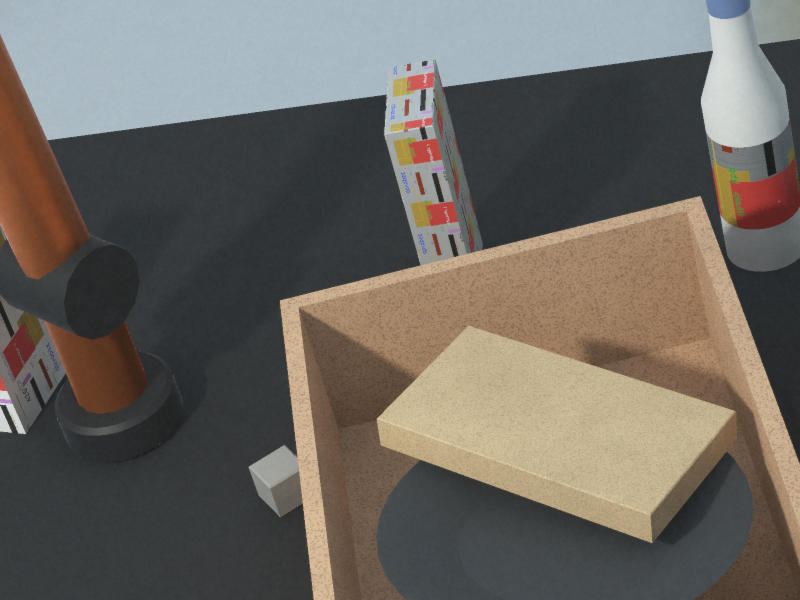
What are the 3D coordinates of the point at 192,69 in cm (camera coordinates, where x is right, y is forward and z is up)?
(-33.1, 368.6, 36.7)

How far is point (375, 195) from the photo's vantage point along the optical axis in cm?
188.8

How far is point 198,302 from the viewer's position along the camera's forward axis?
183.0 centimetres

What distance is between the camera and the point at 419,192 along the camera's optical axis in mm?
1671

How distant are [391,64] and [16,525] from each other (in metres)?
1.983

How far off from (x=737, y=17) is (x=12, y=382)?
0.598 m

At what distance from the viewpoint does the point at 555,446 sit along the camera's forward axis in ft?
4.712

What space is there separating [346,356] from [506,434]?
0.701 feet

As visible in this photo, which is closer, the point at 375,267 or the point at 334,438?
the point at 334,438

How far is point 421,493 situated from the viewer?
146.6cm

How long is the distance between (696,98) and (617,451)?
0.544 meters

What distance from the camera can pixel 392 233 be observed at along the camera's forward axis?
1843 mm

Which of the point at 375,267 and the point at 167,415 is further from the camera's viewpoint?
the point at 375,267

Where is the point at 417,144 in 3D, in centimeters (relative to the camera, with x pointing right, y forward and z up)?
(1.2, 164.3, 11.0)

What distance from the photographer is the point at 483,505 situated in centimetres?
146.5

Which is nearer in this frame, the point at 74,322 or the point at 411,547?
the point at 411,547

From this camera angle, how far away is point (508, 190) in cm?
185.3
